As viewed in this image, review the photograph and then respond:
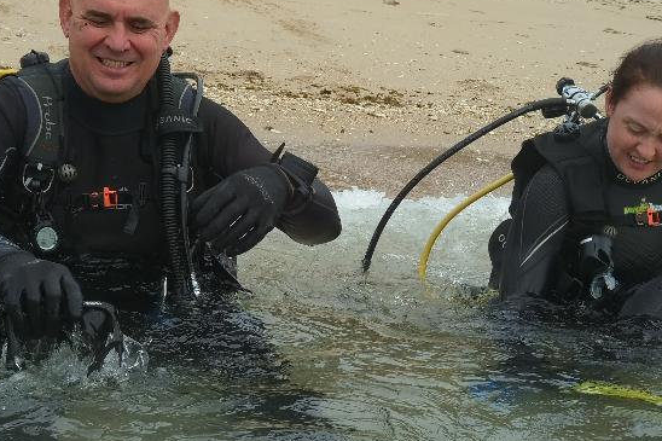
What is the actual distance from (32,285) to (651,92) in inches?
73.6

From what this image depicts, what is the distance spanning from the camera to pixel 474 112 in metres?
8.50

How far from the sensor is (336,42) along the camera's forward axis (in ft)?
31.1

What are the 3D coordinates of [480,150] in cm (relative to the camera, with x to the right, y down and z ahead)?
(87, -41, 800)

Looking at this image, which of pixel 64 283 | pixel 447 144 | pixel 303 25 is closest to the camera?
pixel 64 283

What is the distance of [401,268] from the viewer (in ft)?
17.6

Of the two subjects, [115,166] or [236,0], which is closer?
[115,166]

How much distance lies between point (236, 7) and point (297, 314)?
585 cm

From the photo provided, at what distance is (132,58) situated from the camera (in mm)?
3374

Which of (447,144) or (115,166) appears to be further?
(447,144)

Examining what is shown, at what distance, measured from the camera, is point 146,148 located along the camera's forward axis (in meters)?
3.46

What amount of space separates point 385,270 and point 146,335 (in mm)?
1897

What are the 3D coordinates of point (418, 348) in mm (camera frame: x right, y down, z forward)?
(256, 374, 3996)

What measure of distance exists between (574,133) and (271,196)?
1238 millimetres

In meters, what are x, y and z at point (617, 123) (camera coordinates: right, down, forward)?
(0.82, -0.28, 3.91)

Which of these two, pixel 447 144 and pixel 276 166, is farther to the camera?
pixel 447 144

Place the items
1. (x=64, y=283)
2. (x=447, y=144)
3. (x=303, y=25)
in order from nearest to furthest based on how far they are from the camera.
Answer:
1. (x=64, y=283)
2. (x=447, y=144)
3. (x=303, y=25)

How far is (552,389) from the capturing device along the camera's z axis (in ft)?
11.7

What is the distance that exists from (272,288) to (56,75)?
151cm

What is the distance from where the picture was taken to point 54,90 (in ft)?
11.2

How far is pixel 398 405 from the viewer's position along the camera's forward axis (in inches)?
135

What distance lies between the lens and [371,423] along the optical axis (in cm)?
327

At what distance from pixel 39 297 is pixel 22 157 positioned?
2.25 ft
